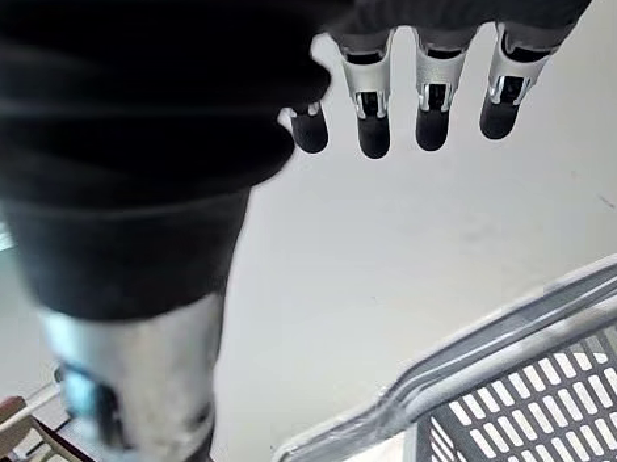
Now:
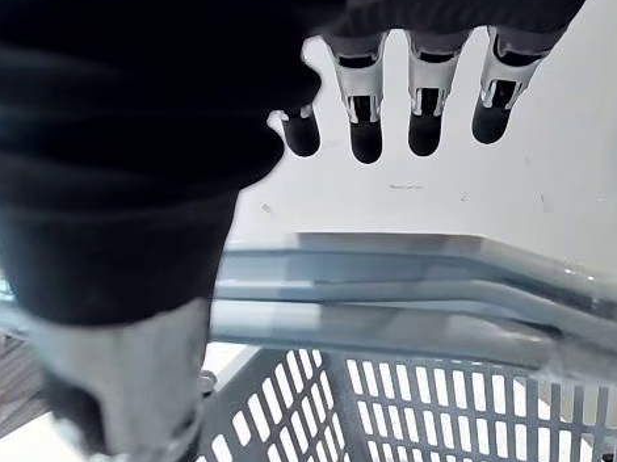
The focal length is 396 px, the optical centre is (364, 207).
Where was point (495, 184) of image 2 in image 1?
[555, 195]
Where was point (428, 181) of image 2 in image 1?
[498, 214]
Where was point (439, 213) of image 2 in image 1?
[518, 236]
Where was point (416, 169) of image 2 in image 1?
[484, 209]
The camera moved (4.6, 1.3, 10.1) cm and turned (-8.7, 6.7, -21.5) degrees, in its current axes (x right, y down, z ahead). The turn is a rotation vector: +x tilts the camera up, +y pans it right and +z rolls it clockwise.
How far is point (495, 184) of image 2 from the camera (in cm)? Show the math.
Same point in image 1: (555, 195)
Lens distortion: small
Without the rotation = (555, 195) rotated by (8.7, -6.7, 21.5) degrees = (505, 197)
Shift in y = 197 − 184 = 13 px
Pixels from centre = 197 − 207 = -10 px
Depth = (focal length × move down − pixels from centre × move ahead) / shift = (396 × 1.3 − (-10) × 10.1) / 13 = (514.8 − (-101)) / 13 = 615.8 / 13 = 47.4 cm
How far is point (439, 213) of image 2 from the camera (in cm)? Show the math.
Same point in image 1: (518, 236)
Lens distortion: small
Without the rotation = (518, 236) rotated by (8.7, -6.7, 21.5) degrees = (457, 221)
Shift in x = 457 − 439 = 18 px
Pixels from centre = 457 − 364 = 93 px
Depth = (focal length × move right − pixels from centre × move ahead) / shift = (396 × 4.6 − 93 × 10.1) / 18 = (1821.6 − 939.3) / 18 = 882.3 / 18 = 49.0 cm
